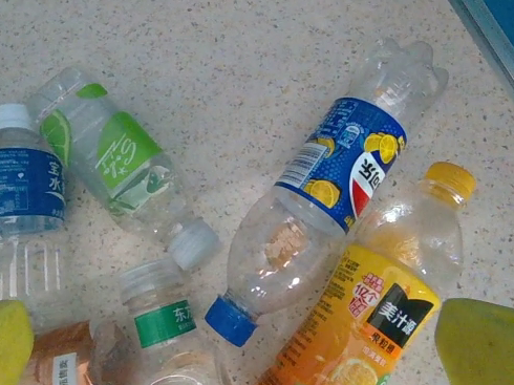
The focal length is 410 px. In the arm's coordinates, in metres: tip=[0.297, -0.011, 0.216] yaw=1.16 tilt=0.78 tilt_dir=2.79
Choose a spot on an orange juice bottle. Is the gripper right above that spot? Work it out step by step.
Orange juice bottle: pixel (333, 370)
Spot straight below the gripper: (246, 311)
Offset right in the picture ≈ 0.046 m
Offset up in the picture ≈ -0.031 m
Picture right, in the arm's axes = (cos(yaw), sin(yaw)) = (cos(1.16), sin(1.16)) = (0.399, 0.917)
Picture up, in the arm's axes = (-sin(yaw), cos(yaw)) = (-0.917, 0.399)
Move = offset right × picture right + offset up × picture up = 0.046 × (0.399, 0.917) + (-0.031) × (-0.917, 0.399) = (0.047, 0.030) m
Goal = tip + move = (0.297, -0.011) + (0.047, 0.030) = (0.344, 0.019) m
Length of the move = √(0.047² + 0.030²) = 0.056 m
Lined up (within 0.02 m)? 0.056 ≥ 0.02, so no
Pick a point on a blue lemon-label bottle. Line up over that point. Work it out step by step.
Blue lemon-label bottle: pixel (281, 252)
Spot straight below the gripper: (246, 311)
Offset right in the picture ≈ 0.022 m
Offset up in the picture ≈ 0.034 m
Picture right, in the arm's axes = (cos(yaw), sin(yaw)) = (cos(1.16), sin(1.16)) = (0.399, 0.917)
Picture up, in the arm's axes = (-sin(yaw), cos(yaw)) = (-0.917, 0.399)
Move = offset right × picture right + offset up × picture up = 0.022 × (0.399, 0.917) + 0.034 × (-0.917, 0.399) = (-0.022, 0.034) m
Goal = tip + move = (0.297, -0.011) + (-0.022, 0.034) = (0.275, 0.023) m
Length of the move = √((-0.022)² + 0.034²) = 0.040 m
Lined up to begin with (within 0.02 m)? 0.040 ≥ 0.02, so no
